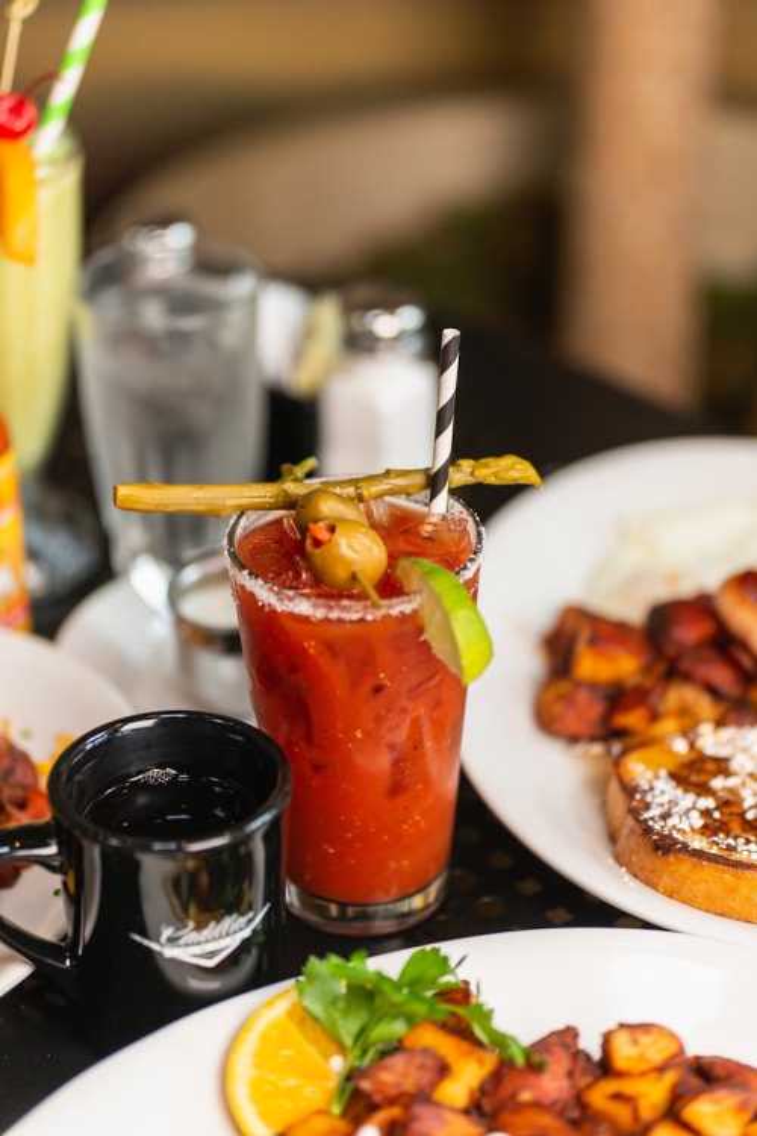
length of the asparagus spear (cm)	14.2
true width of the black and white striped straw at [444, 421] (cm)	0.6
the clear drinking glass at [358, 720] grasp width (cm)	6.9
breadth of the asparagus spear (cm)	0.9
longest side of the clear drinking glass at [358, 720] (cm)	14.8
the parsley garnish at [388, 1008]_width (cm)	5.7
foreground pick, the white saucer vs the clear drinking glass at [358, 720]	clear drinking glass
estimated width of the salt shaker at [379, 386] (cm)	5.4
